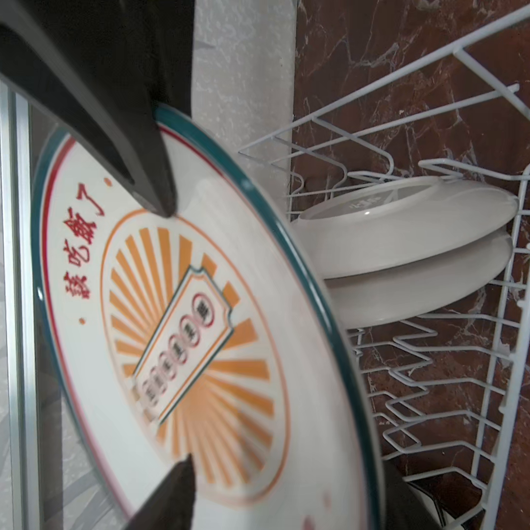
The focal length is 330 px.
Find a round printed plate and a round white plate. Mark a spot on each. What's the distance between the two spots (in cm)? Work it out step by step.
Round printed plate: pixel (204, 355), depth ≈ 12.7 cm
Round white plate: pixel (400, 292), depth ≈ 18.1 cm
Gap across the image ≈ 9.7 cm
Depth gap = 18.1 − 12.7 = 5.4 cm
Distance = √(gap across the image² + depth gap²) = √(9.7² + 5.4²) = 11.1 cm
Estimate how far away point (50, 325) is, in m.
0.195
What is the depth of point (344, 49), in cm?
44.4
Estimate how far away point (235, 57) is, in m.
0.558
